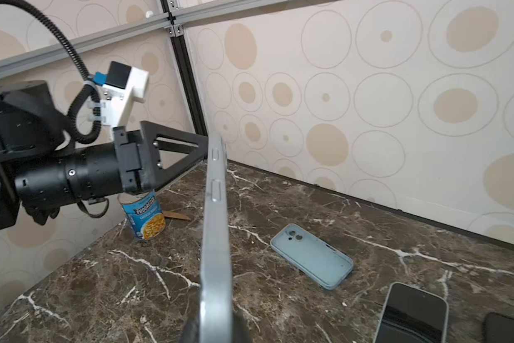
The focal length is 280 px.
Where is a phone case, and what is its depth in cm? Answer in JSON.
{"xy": [311, 254], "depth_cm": 54.1}
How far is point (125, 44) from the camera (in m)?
0.74
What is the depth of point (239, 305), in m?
0.49
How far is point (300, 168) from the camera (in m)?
0.76
